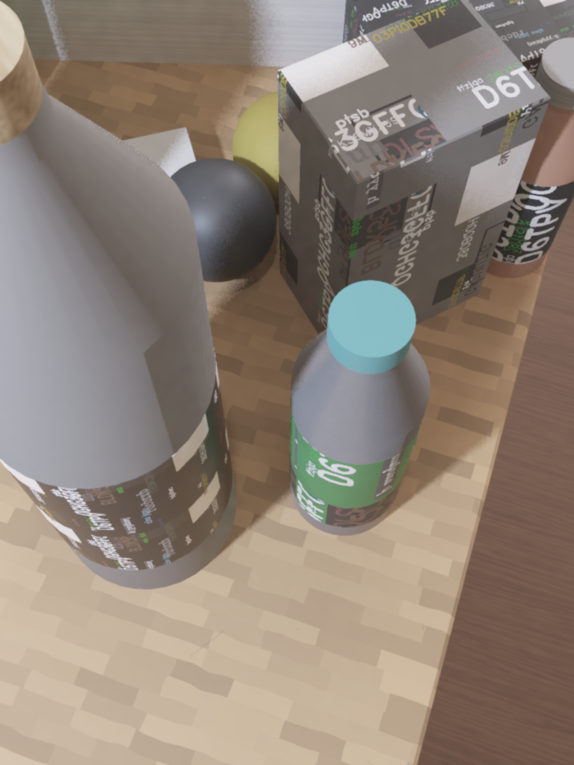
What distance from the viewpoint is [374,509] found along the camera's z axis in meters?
0.43

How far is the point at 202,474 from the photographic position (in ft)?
1.18

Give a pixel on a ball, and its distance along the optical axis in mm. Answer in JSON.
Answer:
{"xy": [228, 216], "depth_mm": 474}

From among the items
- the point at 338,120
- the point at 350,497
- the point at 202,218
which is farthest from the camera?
the point at 202,218

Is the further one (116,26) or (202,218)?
(116,26)

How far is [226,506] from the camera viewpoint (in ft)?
1.41

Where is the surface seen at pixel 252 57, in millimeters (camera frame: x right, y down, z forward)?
(-22, -206, 590)

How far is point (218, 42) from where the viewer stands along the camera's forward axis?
580 millimetres

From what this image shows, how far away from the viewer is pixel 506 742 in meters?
1.22

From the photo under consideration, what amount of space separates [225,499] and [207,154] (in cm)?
24.2

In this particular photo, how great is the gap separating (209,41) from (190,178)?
0.480 ft

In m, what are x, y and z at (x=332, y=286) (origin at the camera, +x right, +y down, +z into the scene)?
(0.022, -0.047, 0.451)

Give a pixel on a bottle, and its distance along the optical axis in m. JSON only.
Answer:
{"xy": [356, 410], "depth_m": 0.342}

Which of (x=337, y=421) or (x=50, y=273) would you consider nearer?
(x=50, y=273)

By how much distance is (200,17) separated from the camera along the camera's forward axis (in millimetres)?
562

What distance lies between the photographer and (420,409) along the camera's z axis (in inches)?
14.10

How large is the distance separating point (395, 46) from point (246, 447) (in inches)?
8.28

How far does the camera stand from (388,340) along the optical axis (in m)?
0.32

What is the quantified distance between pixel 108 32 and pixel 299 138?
23.8cm
